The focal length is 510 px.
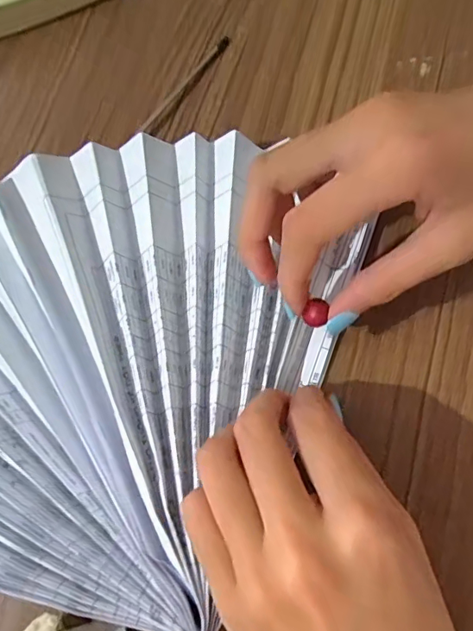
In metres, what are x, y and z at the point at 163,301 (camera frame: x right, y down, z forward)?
(-0.031, -0.006, 0.215)

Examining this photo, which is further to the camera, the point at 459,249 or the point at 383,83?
the point at 383,83

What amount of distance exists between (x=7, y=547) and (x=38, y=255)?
12.1 centimetres

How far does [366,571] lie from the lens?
0.135m

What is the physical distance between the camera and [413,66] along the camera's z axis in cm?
26.4

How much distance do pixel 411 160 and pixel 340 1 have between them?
6.66 inches

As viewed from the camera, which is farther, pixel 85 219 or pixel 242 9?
pixel 242 9

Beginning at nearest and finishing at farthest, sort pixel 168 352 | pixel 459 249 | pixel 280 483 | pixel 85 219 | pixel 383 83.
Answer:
pixel 280 483
pixel 459 249
pixel 168 352
pixel 85 219
pixel 383 83

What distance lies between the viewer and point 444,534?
0.645 feet

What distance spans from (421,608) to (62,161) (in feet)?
0.735

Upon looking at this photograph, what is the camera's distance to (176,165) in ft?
0.803

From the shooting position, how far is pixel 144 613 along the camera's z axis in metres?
0.179

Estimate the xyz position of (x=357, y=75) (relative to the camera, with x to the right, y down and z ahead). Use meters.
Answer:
(0.064, -0.126, 0.266)

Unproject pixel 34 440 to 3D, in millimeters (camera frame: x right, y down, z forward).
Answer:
(-82, 51, 206)

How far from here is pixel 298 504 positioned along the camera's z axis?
147mm

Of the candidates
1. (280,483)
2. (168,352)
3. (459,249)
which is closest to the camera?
(280,483)

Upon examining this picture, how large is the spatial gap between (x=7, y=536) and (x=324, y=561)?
0.406 ft

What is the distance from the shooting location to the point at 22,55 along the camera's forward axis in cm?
29.0

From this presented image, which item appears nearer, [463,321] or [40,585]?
[40,585]

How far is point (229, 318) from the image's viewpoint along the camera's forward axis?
214 millimetres

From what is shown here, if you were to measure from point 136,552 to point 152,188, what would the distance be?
151mm

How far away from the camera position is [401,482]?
0.668 feet

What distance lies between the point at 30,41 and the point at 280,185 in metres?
0.200
